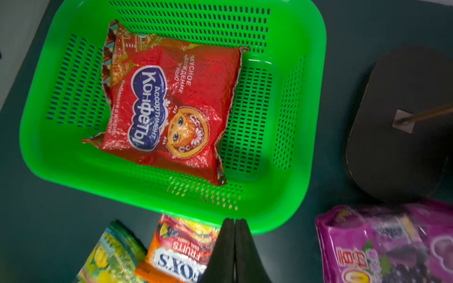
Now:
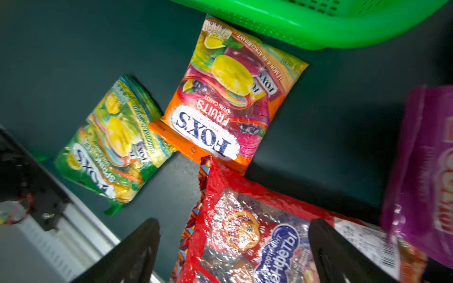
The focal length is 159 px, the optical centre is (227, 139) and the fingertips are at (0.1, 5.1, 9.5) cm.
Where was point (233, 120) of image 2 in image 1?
[203, 254]
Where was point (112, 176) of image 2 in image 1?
out of view
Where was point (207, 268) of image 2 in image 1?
out of view
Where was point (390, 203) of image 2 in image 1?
out of view
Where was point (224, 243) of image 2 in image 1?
out of view
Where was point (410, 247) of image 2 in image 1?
out of view
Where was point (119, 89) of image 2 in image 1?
[105, 242]
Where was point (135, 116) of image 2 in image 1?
[122, 266]
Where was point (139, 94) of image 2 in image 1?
[124, 239]
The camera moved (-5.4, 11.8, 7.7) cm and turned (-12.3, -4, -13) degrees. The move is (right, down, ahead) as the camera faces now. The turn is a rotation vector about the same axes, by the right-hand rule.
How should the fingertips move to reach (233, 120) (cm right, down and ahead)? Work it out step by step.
Same point in image 1: (203, 254)
Lens distortion: small, but non-square pixels can throw off triangulation
Depth by eye ~ 19.1 cm
Right of the camera ~ 0.7 cm
Down from the camera ~ -2.1 cm
From the fingertips = (right, down, depth) - fingertips = (0.7, -2.1, 19.1) - (0.1, 5.1, 9.5) = (0.6, -7.2, 9.6) cm
If I closed now, would that point be between the fingertips? no
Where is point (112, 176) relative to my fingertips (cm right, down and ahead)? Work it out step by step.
Same point in image 1: out of view, so can't triangulate
Depth by eye ~ 23.1 cm
Right of the camera ~ -16.8 cm
Down from the camera ~ 5.0 cm
From the fingertips = (right, down, depth) - fingertips = (-16.8, 5.0, 23.1) - (0.1, 5.1, 9.5) = (-16.9, -0.1, 13.6) cm
If I closed now, would that point be between the fingertips? no
